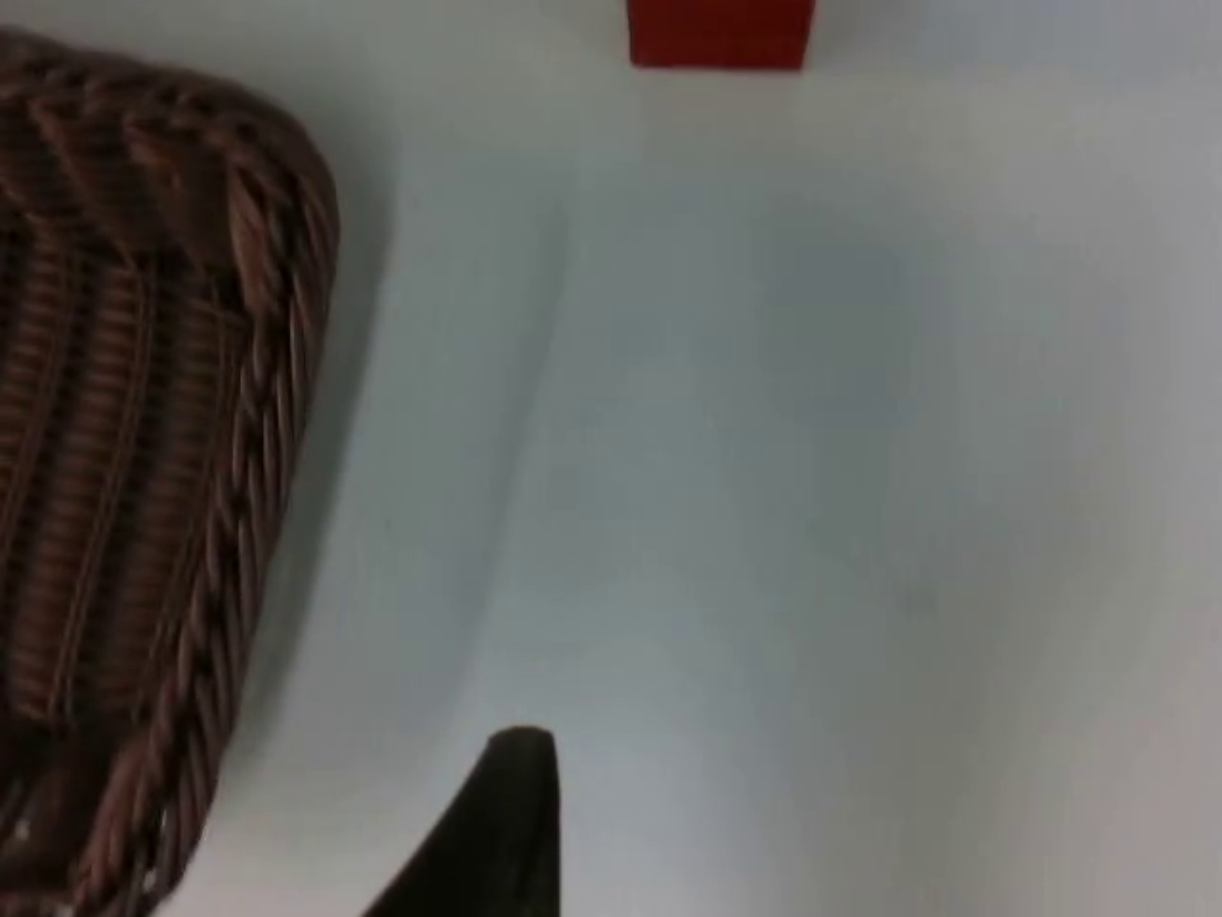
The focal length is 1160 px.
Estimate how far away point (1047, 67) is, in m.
0.322
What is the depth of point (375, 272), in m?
0.326
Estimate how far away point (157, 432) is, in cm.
30.9
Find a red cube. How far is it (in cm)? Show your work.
Pixel: (720, 33)
Edges: (629, 36), (808, 36)
Apparent size = 808 - 629 = 179 px
Actual size: about 4.7 cm
Depth = focal length * actual size / apparent size = 1160 * 4.7 / 179 = 30.5 cm
